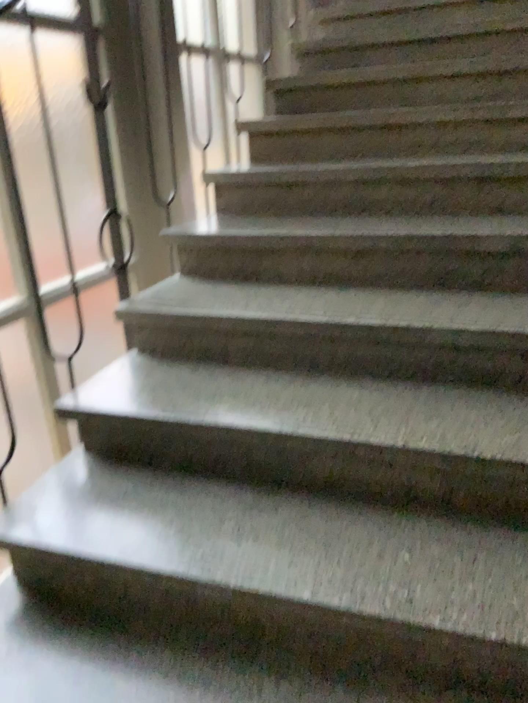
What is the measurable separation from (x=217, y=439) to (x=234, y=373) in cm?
24

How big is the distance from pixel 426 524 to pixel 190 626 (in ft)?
1.71

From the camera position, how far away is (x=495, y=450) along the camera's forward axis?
1.18m

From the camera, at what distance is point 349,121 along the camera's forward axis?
2.21 m

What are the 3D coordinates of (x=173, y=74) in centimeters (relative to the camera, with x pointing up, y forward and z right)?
(110, 239, -36)

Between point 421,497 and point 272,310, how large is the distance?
2.05ft

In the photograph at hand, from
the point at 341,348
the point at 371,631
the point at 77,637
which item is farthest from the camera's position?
the point at 341,348

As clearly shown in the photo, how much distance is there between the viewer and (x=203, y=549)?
3.86ft

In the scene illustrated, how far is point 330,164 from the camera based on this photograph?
6.59 feet

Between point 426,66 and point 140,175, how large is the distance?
1247 millimetres

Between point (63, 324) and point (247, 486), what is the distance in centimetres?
107

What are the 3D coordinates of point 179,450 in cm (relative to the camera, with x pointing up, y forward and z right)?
(-27, 146, -21)

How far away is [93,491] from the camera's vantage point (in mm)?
1385

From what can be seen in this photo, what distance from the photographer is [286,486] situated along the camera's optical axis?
1357 mm

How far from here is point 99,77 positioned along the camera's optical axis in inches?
93.0

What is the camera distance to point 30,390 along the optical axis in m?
1.48

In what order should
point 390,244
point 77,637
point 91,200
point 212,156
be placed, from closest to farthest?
point 77,637 → point 390,244 → point 91,200 → point 212,156

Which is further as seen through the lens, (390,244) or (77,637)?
(390,244)

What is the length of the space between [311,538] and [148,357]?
2.60 feet

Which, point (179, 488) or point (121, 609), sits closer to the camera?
point (121, 609)

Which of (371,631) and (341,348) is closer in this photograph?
(371,631)

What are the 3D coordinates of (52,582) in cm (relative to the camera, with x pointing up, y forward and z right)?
(-53, 131, -47)

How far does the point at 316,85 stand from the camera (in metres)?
2.47
